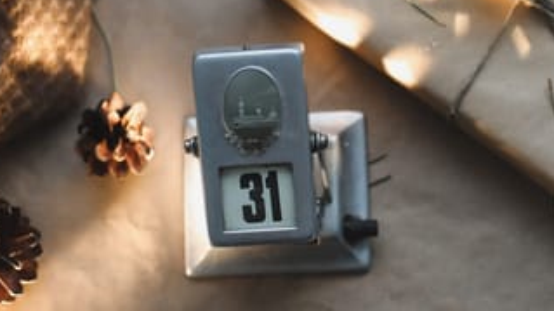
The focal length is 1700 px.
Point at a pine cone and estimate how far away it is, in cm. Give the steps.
Pixel: (115, 138)
Opposite edges: (112, 94), (120, 176)
Apparent size = sqrt((120 - 112)^2 + (176 - 94)^2) = 82 px
True size ≈ 3.3 cm
Depth = focal length * true size / apparent size = 1700 * 3.3 / 82 = 68.4 cm
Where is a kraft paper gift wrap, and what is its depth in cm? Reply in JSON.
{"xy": [506, 42], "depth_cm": 69.1}
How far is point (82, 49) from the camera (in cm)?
71.2
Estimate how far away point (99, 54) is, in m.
0.724
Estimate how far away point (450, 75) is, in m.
0.689
